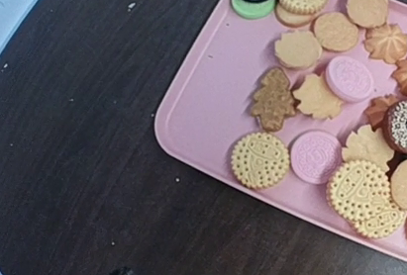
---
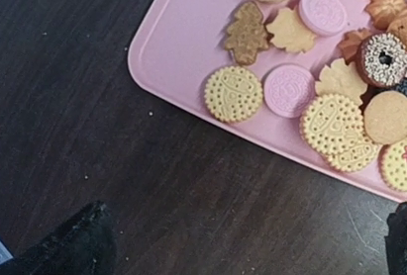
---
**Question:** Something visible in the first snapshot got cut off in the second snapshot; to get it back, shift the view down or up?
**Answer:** Up

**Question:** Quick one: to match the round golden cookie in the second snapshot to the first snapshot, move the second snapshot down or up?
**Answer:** Down

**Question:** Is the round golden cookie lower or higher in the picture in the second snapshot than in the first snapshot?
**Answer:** Higher

